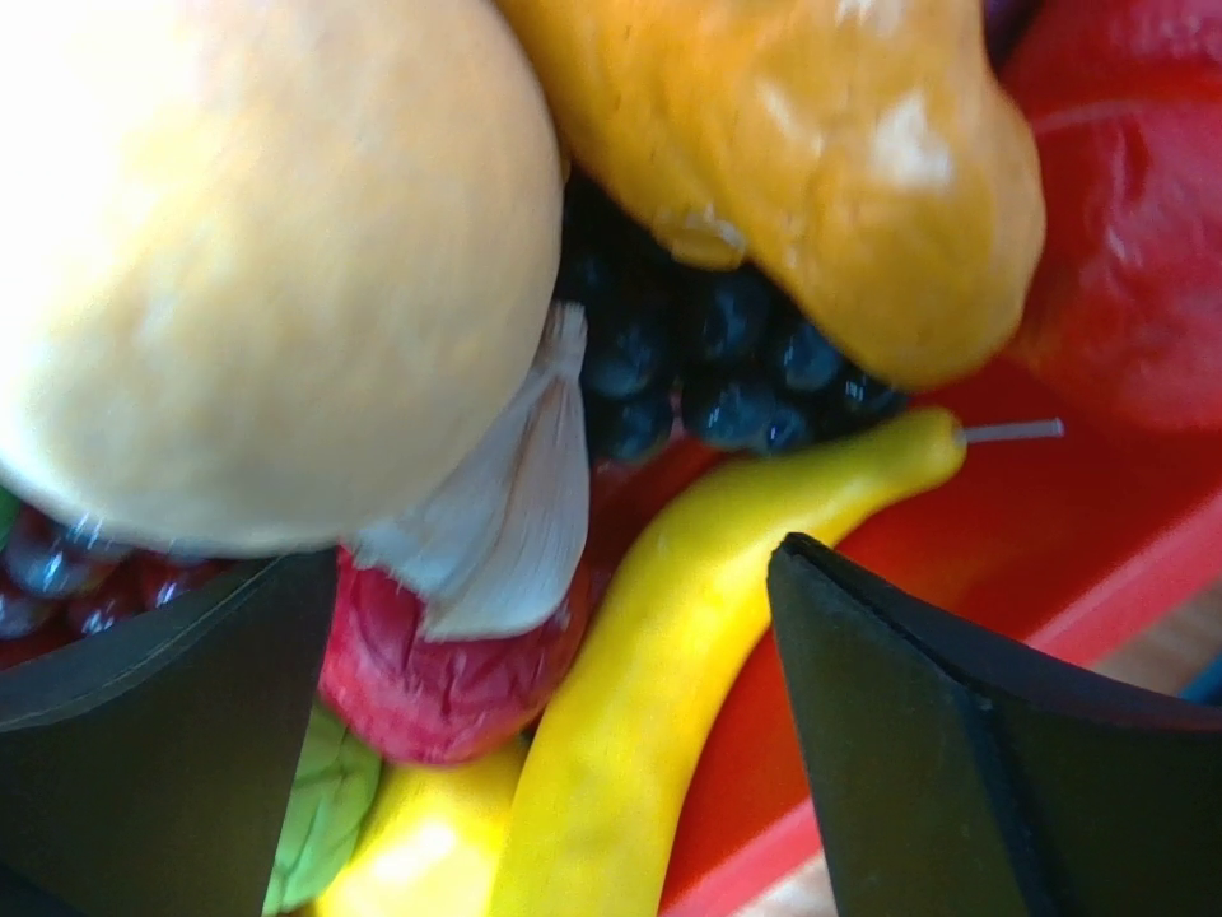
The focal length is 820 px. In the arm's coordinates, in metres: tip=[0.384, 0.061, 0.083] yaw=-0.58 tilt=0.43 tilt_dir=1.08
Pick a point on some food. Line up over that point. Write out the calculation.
Food: pixel (246, 246)
Going straight down, the gripper lands at: (546, 550)
Error right in the image ≈ -0.021 m
Error up in the image ≈ 0.068 m
Image right, in the arm's axes = (cos(yaw), sin(yaw)) = (cos(-0.58), sin(-0.58)) = (0.836, -0.548)
Image up, in the arm's axes = (-sin(yaw), cos(yaw)) = (0.548, 0.836)
Move = error right · image right + error up · image up = -0.021 · (0.836, -0.548) + 0.068 · (0.548, 0.836) = (0.020, 0.068) m
Goal = tip + move = (0.384, 0.061) + (0.020, 0.068) = (0.404, 0.129) m
Length of the move = √(0.020² + 0.068²) = 0.071 m
Lined up to begin with (within 0.02 m)? 0.071 ≥ 0.02, so no
